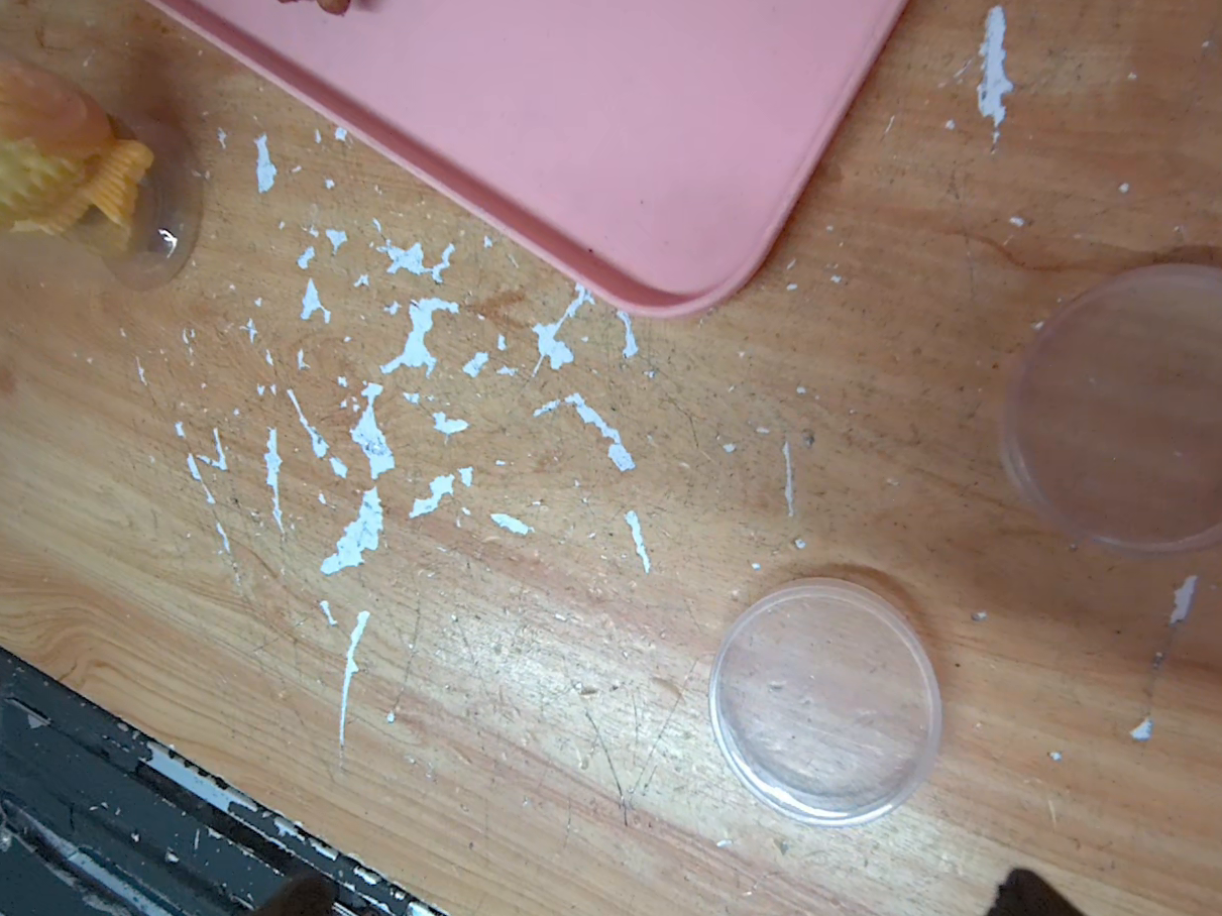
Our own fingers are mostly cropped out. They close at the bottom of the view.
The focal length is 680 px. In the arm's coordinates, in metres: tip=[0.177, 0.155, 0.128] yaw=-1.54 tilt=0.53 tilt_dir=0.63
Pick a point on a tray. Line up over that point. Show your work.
Tray: at (614, 87)
Spot straight below the gripper: (790, 691)
Gap right in the image ~ -0.056 m
Gap up in the image ~ 0.174 m
Image right, in the arm's axes = (cos(yaw), sin(yaw)) = (cos(-1.54), sin(-1.54)) = (0.031, -1.000)
Image up, in the arm's axes = (-sin(yaw), cos(yaw)) = (1.000, 0.031)
Move = gap right * image right + gap up * image up = -0.056 * (0.031, -1.000) + 0.174 * (1.000, 0.031) = (0.172, 0.061) m
Goal = tip + move = (0.177, 0.155) + (0.172, 0.061) = (0.349, 0.216) m
Distance to move = sqrt(0.172**2 + 0.061**2) = 0.182 m
Lined up already (within 0.02 m)? 0.182 >= 0.02, so no
